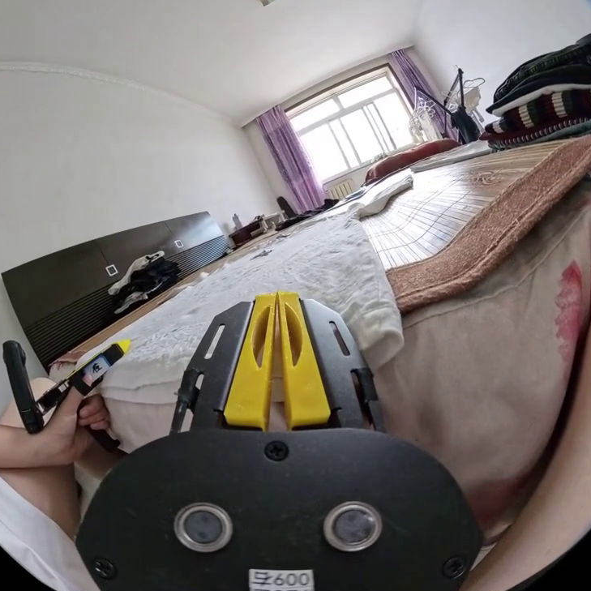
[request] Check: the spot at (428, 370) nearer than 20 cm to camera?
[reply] yep
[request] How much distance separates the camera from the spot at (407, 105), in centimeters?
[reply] 290.8 cm
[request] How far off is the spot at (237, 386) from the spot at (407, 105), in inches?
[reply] 190.7 in
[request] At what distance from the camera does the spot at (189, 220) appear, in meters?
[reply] 2.191 m
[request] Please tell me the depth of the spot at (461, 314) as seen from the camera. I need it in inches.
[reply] 4.9 in
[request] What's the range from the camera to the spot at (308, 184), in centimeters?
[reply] 398.3 cm
